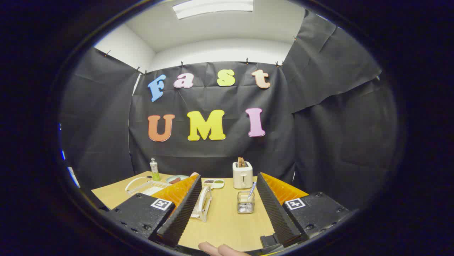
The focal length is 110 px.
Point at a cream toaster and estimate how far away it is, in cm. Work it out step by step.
Pixel: (242, 175)
Edges: (232, 175), (252, 174)
Size in the image = sqrt((252 - 232)^2 + (175 - 174)^2) = 20 px
Physical size ≈ 12.3 cm
Depth = focal length * physical size / size in the image = 110 * 12.3 / 20 = 67.7 cm
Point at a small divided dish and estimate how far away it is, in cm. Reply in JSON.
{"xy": [214, 182], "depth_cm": 73.5}
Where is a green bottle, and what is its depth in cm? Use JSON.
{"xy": [154, 170], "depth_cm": 69.2}
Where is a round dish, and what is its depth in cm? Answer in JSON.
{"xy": [176, 179], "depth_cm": 76.0}
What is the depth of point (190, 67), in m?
1.117
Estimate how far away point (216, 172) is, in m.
0.990
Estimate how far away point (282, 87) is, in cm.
110.8
